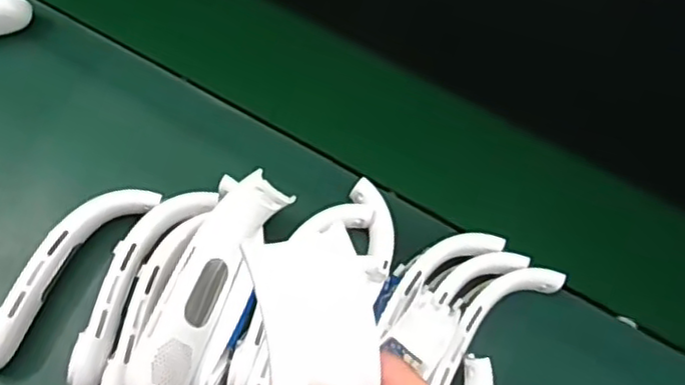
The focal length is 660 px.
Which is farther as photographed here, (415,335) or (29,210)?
(29,210)

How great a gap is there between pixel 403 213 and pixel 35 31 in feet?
1.375

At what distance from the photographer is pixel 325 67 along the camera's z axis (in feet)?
3.008

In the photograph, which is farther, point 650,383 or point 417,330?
point 650,383

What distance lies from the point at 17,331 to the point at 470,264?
0.386m

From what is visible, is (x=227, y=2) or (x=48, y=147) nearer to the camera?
(x=48, y=147)

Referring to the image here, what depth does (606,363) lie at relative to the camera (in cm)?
62.0

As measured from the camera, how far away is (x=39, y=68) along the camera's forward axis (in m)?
0.658

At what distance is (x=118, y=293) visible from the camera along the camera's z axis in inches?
21.20

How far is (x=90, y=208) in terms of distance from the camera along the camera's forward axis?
561 millimetres

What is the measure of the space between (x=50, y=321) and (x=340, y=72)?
522 mm

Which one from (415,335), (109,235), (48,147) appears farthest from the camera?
(48,147)

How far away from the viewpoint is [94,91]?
0.659 m

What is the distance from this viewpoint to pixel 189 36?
2.802ft

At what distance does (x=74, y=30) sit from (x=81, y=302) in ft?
0.947

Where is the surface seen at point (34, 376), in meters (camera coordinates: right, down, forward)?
(-0.262, 0.156, 0.547)

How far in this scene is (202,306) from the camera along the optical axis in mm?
510

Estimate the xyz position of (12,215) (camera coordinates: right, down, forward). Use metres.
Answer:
(-0.319, 0.022, 0.619)

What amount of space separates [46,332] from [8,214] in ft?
0.444

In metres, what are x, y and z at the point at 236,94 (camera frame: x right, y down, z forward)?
(-0.145, -0.134, 0.890)

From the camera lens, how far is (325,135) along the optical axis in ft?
3.073

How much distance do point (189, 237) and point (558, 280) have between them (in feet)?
1.056

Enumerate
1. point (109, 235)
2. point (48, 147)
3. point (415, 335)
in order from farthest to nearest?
1. point (48, 147)
2. point (109, 235)
3. point (415, 335)
